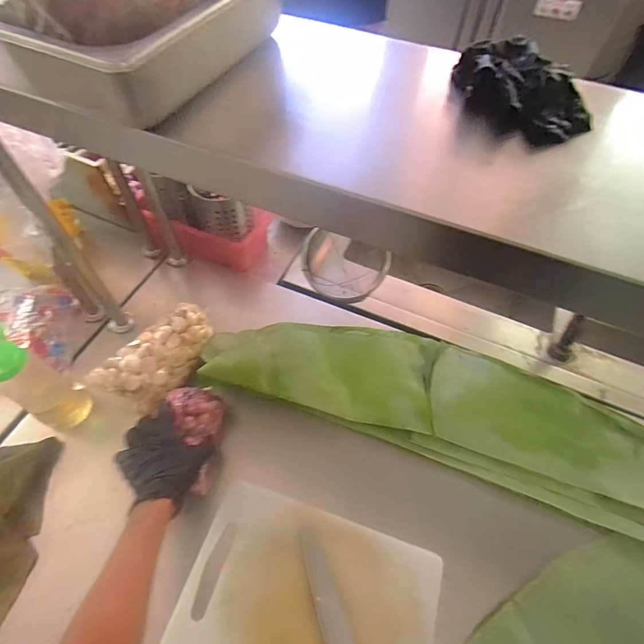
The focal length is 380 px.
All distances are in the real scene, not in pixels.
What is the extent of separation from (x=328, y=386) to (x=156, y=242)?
50.4 cm

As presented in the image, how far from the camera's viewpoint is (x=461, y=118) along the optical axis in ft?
1.128

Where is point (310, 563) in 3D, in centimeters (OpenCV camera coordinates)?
(-1.7, 35.3, 56.3)

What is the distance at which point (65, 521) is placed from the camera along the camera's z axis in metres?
0.588

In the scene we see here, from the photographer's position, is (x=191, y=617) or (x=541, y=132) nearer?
(x=541, y=132)

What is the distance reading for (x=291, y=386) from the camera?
0.673 meters

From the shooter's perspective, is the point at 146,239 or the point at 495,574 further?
the point at 146,239

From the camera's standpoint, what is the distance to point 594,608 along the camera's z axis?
551mm

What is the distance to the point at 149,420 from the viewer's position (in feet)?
1.938

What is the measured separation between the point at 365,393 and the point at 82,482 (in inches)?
19.23

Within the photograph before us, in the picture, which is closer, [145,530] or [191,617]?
[145,530]

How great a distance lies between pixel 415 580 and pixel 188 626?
12.52 inches

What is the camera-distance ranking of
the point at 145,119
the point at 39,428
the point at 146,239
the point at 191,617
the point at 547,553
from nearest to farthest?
the point at 145,119 → the point at 191,617 → the point at 547,553 → the point at 39,428 → the point at 146,239

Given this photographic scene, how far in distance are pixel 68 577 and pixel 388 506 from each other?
494 mm

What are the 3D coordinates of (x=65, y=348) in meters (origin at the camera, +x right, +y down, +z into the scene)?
(-0.484, 0.049, 0.726)

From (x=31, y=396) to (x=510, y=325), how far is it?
909 mm

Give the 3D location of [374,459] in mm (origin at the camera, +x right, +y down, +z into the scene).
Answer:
(94, 243, 680)

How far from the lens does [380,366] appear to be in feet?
2.390

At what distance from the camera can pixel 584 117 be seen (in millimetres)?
312

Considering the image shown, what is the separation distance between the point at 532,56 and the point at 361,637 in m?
0.689

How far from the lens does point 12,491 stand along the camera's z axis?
1.916 feet

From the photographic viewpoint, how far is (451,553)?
0.625 meters

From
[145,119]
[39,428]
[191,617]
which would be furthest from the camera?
[39,428]
